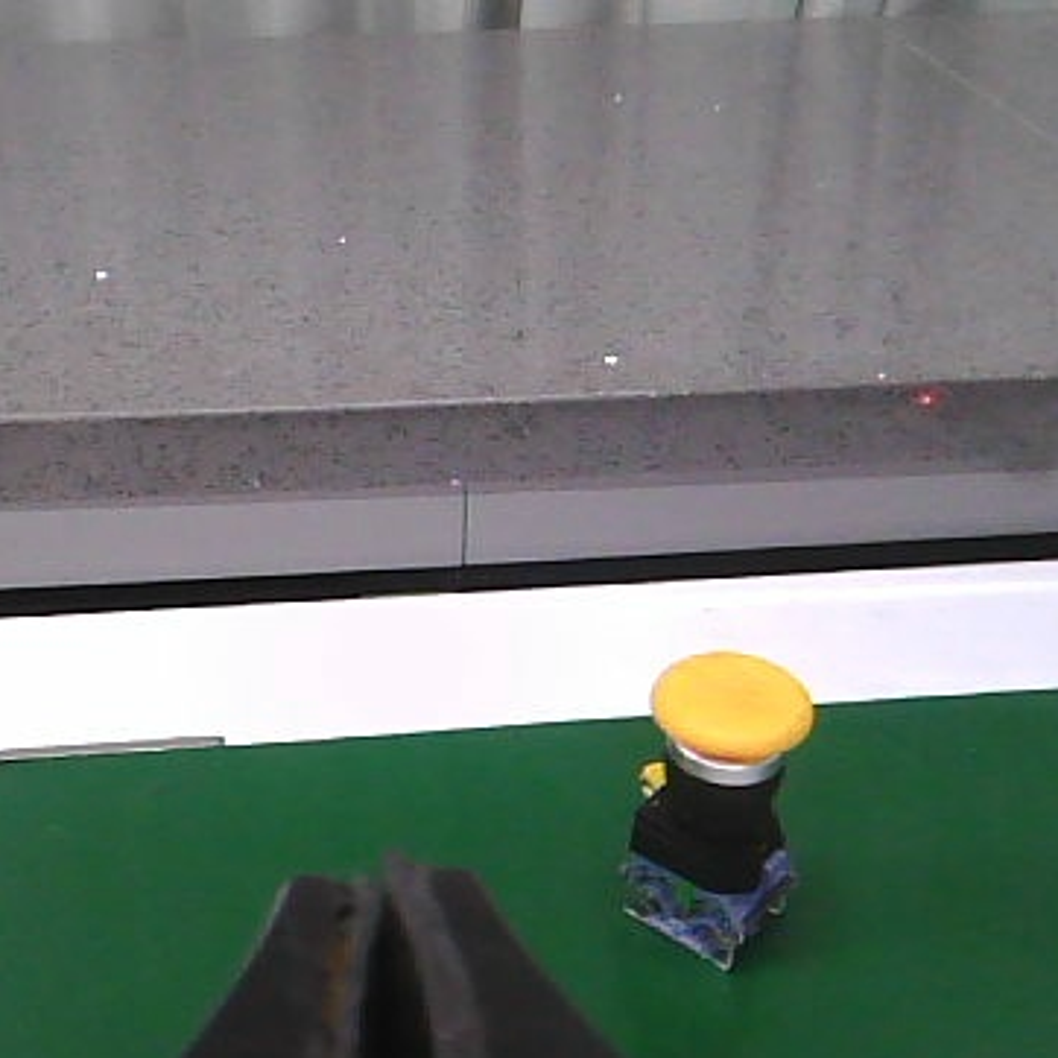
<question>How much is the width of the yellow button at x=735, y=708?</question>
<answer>Around 37 mm, I'd say.</answer>
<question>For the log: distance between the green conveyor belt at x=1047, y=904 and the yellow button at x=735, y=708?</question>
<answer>Just about 118 mm.</answer>
